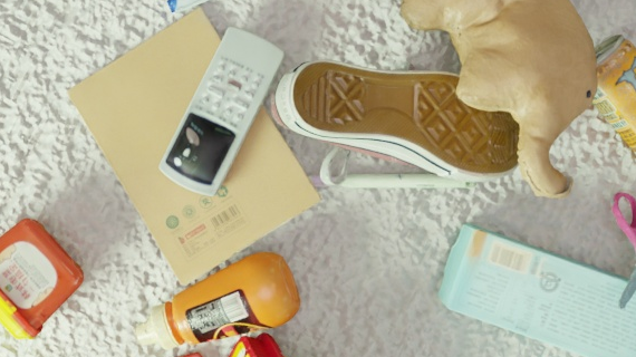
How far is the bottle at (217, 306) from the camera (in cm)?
90.9
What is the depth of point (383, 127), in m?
0.842
